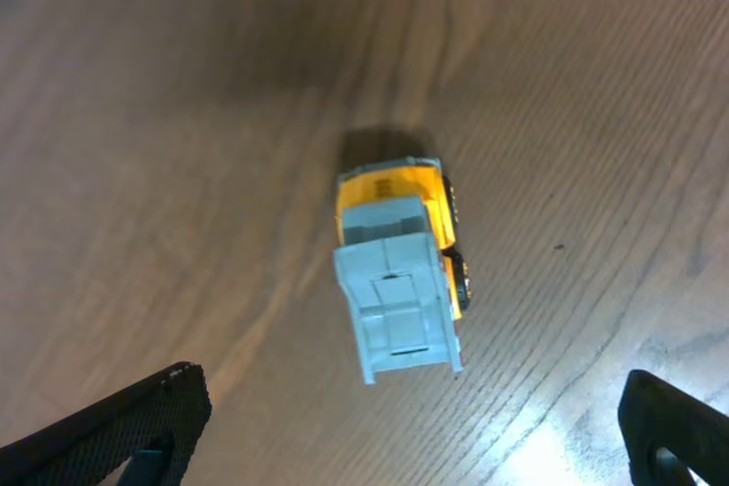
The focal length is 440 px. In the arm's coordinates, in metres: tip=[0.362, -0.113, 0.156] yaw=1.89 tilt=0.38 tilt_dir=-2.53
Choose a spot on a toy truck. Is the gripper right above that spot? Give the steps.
Toy truck: pixel (400, 285)
Where the gripper would land: (434, 305)
Error right in the image ≈ -0.015 m
Error up in the image ≈ 0.010 m
Image right, in the arm's axes = (cos(yaw), sin(yaw)) = (cos(1.89), sin(1.89)) = (-0.314, 0.949)
Image up, in the arm's axes = (-sin(yaw), cos(yaw)) = (-0.949, -0.314)
Move = error right × image right + error up × image up = -0.015 × (-0.314, 0.949) + 0.010 × (-0.949, -0.314) = (-0.005, -0.017) m
Target = tip + move = (0.362, -0.113) + (-0.005, -0.017) = (0.357, -0.130) m
Distance to move = √((-0.005)² + (-0.017)²) = 0.018 m
Lined up (within 0.02 m)? 0.018 < 0.02, so yes
